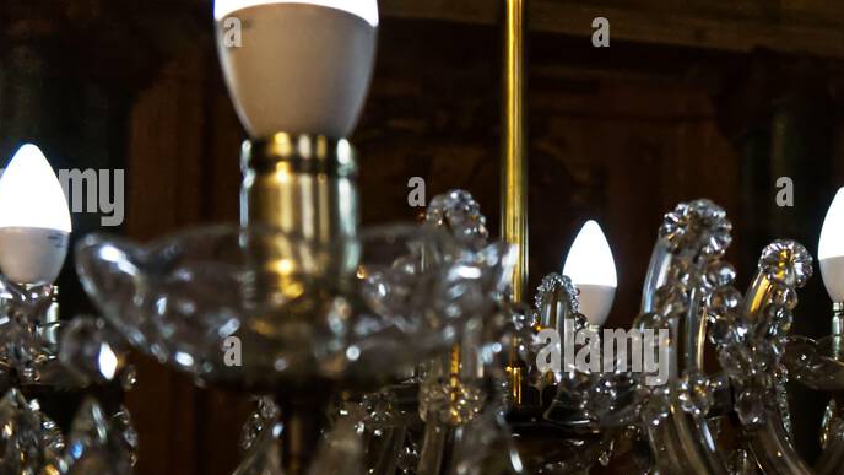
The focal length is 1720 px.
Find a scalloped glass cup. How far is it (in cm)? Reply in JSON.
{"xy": [290, 301], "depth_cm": 37.7}
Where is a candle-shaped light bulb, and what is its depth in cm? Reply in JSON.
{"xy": [295, 3], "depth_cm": 41.7}
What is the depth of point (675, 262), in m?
0.58
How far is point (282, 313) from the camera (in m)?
0.38
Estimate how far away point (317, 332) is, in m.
0.38
